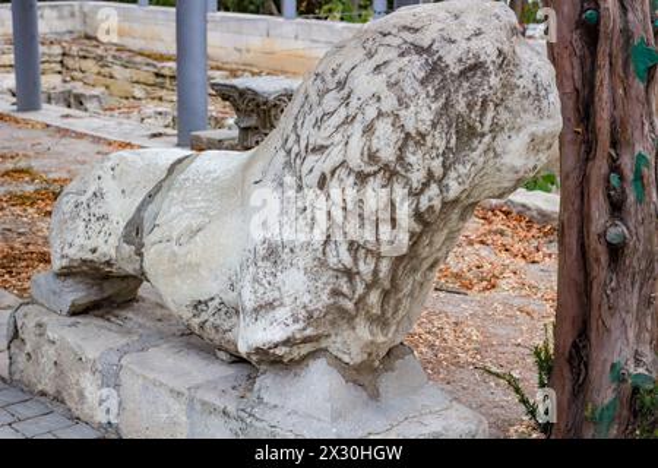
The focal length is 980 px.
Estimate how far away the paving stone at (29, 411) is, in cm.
354.1
